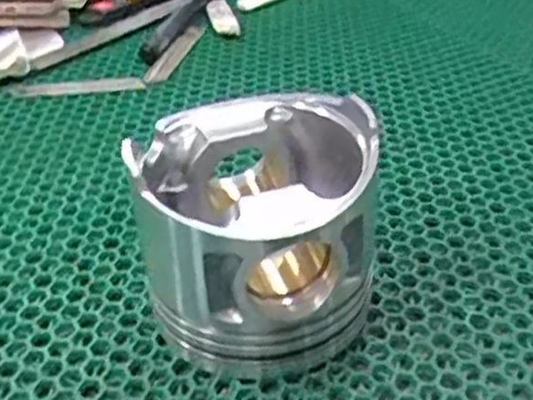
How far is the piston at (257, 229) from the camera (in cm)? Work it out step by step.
Edge pixels: (253, 95), (253, 379)
Real size ≈ 13.8 cm
Size in pixels = 379 − 95 = 284 px
Focal length ≈ 740 px
Distance from the camera = focal length × real size / size in pixels = 740 × 13.8 / 284 = 36.0 cm
